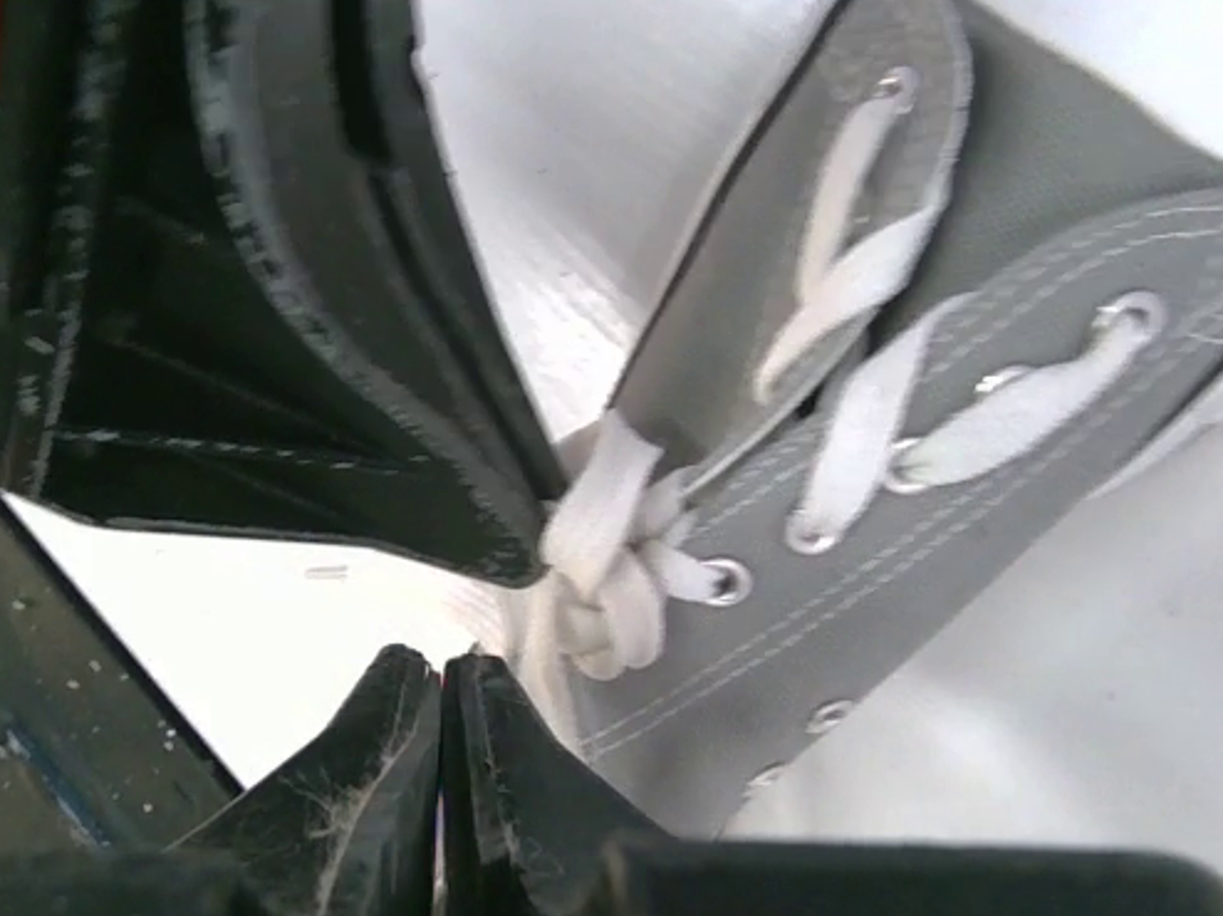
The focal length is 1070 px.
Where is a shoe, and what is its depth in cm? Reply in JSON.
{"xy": [1090, 154], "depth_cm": 14.1}
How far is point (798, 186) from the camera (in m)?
0.174
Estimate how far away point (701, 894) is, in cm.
3.4
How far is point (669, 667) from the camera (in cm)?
17.2
